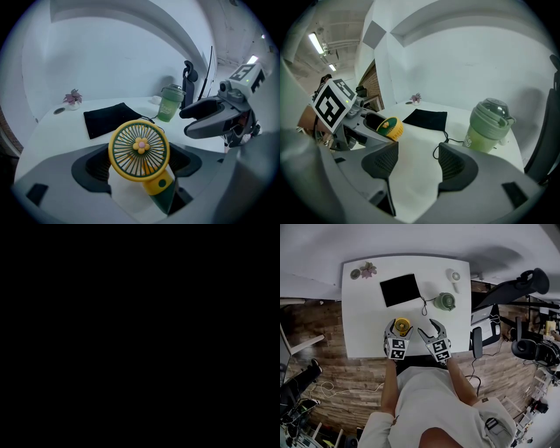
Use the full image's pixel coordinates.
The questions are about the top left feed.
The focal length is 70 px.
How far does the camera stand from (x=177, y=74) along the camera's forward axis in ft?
2.329

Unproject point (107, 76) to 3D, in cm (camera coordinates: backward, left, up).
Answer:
(-38.6, 21.4, 22.9)

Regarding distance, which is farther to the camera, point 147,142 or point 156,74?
point 156,74

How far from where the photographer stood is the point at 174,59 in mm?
572

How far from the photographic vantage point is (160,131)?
0.102 meters

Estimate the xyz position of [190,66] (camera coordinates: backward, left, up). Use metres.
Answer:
(-0.394, -0.413, 0.364)

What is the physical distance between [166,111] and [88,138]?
0.908 ft

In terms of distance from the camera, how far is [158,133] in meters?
0.102

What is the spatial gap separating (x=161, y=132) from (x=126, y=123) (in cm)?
5.8

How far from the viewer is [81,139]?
136mm

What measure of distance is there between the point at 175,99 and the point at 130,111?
0.186m

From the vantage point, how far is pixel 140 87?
1.849ft

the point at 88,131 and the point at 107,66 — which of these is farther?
the point at 107,66

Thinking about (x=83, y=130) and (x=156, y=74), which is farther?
(x=156, y=74)

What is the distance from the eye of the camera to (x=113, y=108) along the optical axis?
29.3 centimetres

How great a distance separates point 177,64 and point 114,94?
2.640ft

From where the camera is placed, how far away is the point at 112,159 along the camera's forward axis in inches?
2.60

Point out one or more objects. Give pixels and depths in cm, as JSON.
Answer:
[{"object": "fan", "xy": [139, 150], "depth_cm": 8.2}]
